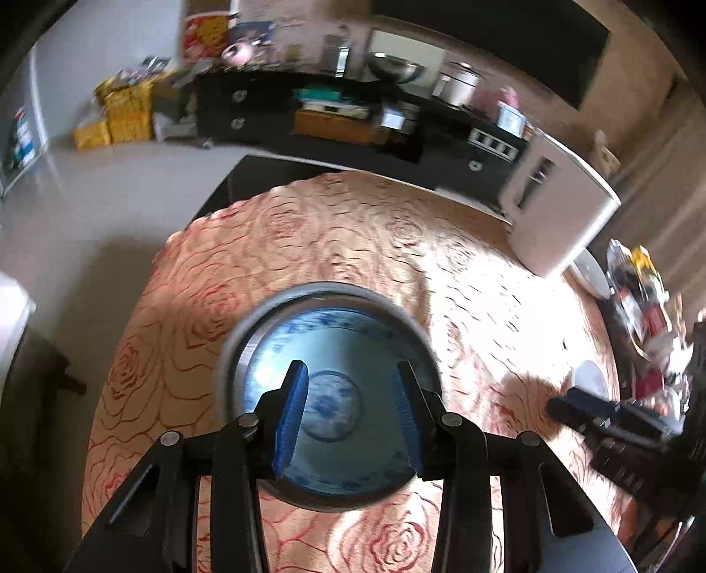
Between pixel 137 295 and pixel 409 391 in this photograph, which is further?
pixel 137 295

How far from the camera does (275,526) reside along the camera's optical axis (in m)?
0.17

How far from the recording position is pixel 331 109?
98.8 centimetres

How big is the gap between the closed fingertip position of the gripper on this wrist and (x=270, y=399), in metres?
0.05

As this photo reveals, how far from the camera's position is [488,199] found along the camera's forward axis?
45.09 inches

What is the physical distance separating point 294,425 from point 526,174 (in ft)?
1.56

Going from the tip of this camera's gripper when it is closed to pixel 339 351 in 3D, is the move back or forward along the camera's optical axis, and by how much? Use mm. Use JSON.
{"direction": "forward", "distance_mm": 86}

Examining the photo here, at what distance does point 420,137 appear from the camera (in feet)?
3.36

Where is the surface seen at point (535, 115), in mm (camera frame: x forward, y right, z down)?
(1022, 1086, -1089)

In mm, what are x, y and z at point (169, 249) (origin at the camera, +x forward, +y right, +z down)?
(289, -231, -67)

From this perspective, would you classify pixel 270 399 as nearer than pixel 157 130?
Yes

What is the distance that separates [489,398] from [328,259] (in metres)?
0.26

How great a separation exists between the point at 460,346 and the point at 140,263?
3.153 ft

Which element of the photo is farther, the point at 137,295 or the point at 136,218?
the point at 136,218

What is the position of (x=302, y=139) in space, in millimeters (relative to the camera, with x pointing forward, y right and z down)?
(1053, -213, -730)

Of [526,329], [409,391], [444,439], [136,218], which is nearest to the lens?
[444,439]

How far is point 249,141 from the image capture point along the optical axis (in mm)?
1072

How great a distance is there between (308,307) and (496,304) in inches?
11.27

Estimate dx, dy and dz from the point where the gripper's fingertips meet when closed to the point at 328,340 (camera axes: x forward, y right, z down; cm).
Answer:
(8.3, -1.6, -0.3)

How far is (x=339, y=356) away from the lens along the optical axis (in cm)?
21.7

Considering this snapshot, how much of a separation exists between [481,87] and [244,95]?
1047mm

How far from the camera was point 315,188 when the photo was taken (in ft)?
1.32

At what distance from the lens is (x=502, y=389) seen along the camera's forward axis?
0.916 feet

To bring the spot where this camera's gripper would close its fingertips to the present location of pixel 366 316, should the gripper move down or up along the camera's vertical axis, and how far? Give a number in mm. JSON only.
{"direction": "up", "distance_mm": 23}

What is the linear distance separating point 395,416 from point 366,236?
24.6cm

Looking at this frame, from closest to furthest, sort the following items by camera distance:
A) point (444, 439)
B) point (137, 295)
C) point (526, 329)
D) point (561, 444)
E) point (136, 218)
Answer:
point (444, 439), point (561, 444), point (526, 329), point (137, 295), point (136, 218)

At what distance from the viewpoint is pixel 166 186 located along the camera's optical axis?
94.0cm
